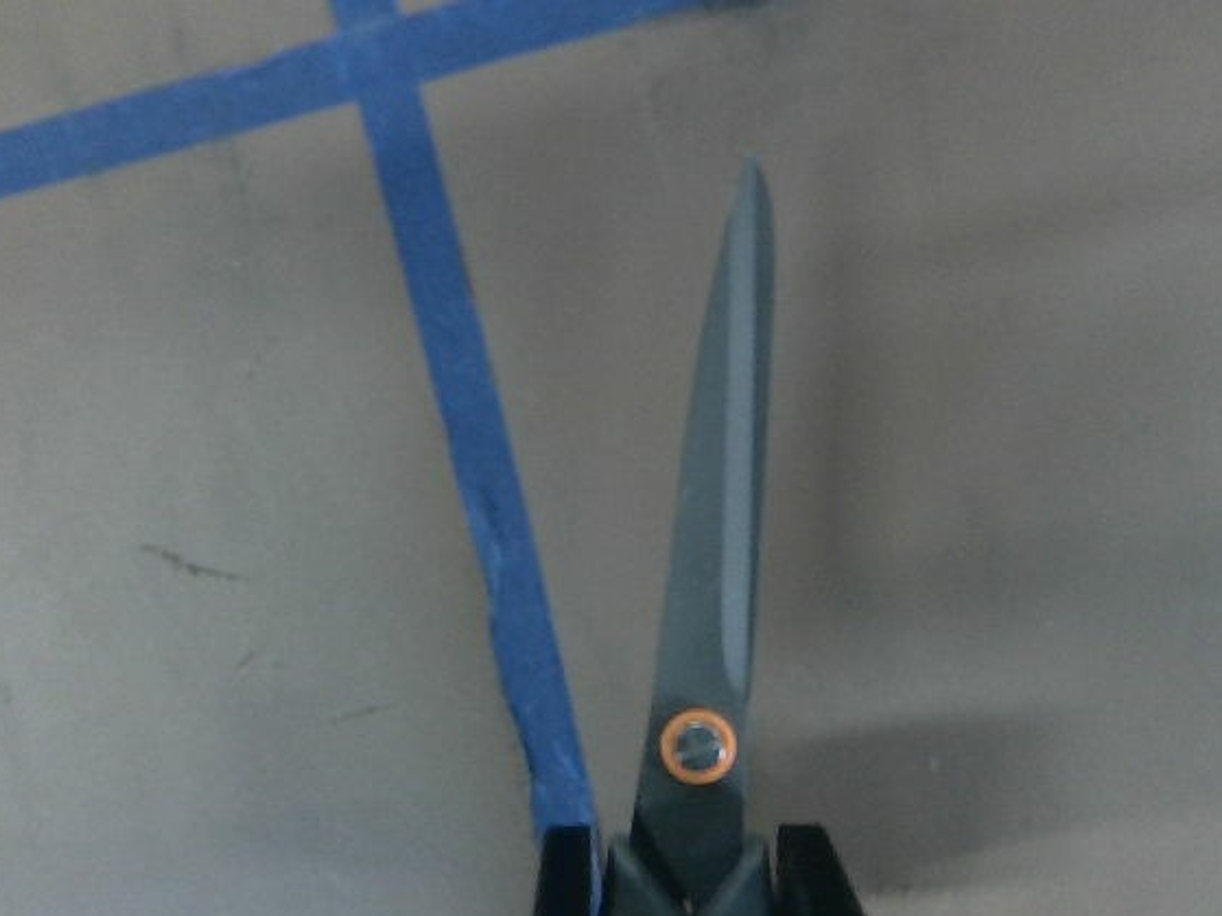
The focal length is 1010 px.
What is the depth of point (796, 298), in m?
0.16
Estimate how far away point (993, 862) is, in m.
0.17
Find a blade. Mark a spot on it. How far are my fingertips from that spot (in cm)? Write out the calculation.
Where the fingertips would meet: at (683, 891), depth ≈ 16.0 cm
Blade: at (689, 825), depth ≈ 15.0 cm
Forward = object depth − fingertip depth = 15.0 − 16.0 = -1.0 cm
Right of the fingertips ≈ 0.0 cm
Down from the fingertips ≈ -1.4 cm
Straight-line distance = √(forward² + right² + down²) = √((-1.0)² + 0.0² + (-1.4)²) = 1.7 cm
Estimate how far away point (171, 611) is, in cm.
17.3
